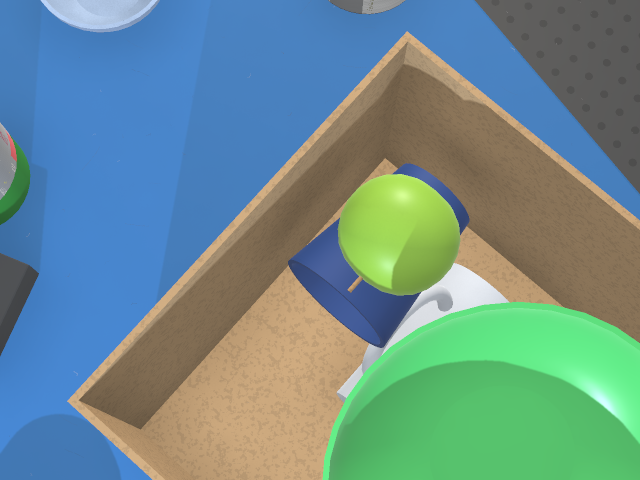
nearer the camera? pixel x=283, y=298 or pixel x=418, y=107
Tell me briefly. Of the two, pixel x=283, y=298 and pixel x=418, y=107, the one nearest the camera is pixel x=418, y=107.
Camera distance of pixel x=430, y=307? Tell me briefly. The camera is separated from pixel x=430, y=307 by 0.773 meters.
What's the depth to pixel x=382, y=113? Tell me briefly. Along the camera's viewing axis, pixel x=382, y=113 is 0.727 meters out.
is pixel x=82, y=236 more distant from the lens than pixel x=575, y=11
Answer yes or no. No
How far away does pixel x=299, y=279 sit from the point where this was shot? Tell me briefly. The camera is separated from pixel x=299, y=279 by 0.737 meters.
Give me the direct distance from pixel x=418, y=107 to pixel x=430, y=307. Tell me briefly. The 3D distance between pixel x=418, y=107 and pixel x=430, y=307 comes to 0.135 meters.
How much is the distance from pixel x=299, y=279 to pixel x=575, y=11? Tell me briefly. The distance separating pixel x=299, y=279 and pixel x=575, y=11 is roughly 1.287 meters.
